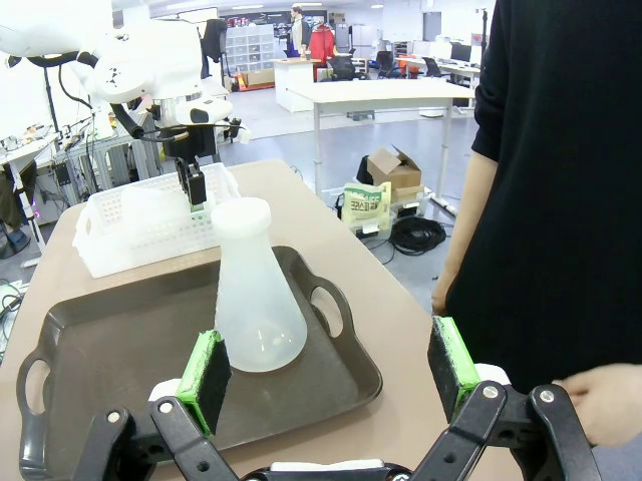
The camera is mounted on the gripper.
The camera's distance to the spot at pixel [416, 192] is greater than its distance to the dark brown tray at [121, 342] by 6.0 ft.
Measured in 3D, the distance from the spot at pixel [416, 192] to the dark brown tray at [121, 342] is 6.7 ft.
In this image, the depth of the spot at pixel [406, 30] is roughly 17.9 ft.
The spot at pixel [445, 49] is at a depth of 16.5 ft.
From the lens, the spot at pixel [326, 77] is about 17.7 ft away.
The nearer to the camera, of the spot at pixel [239, 225] and the spot at pixel [420, 39], is the spot at pixel [239, 225].
By my estimate, the spot at pixel [573, 273] is 0.9 ft from the camera.
The distance separating the spot at pixel [445, 49] and the spot at pixel [420, 39] is roughly 2.3 ft.
